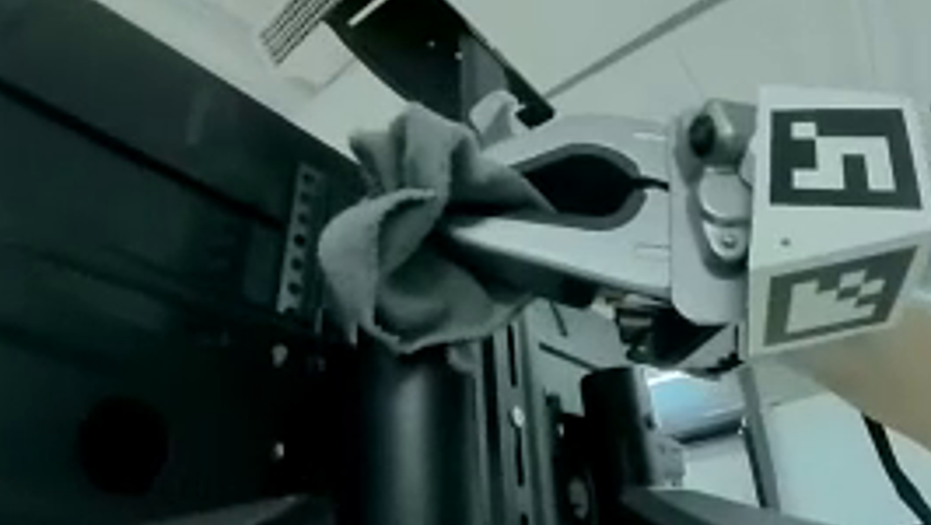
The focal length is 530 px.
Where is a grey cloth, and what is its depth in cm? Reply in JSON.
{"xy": [397, 281], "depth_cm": 20.9}
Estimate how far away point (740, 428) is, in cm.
287.3
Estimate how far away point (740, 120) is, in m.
0.20
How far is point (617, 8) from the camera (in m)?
1.38
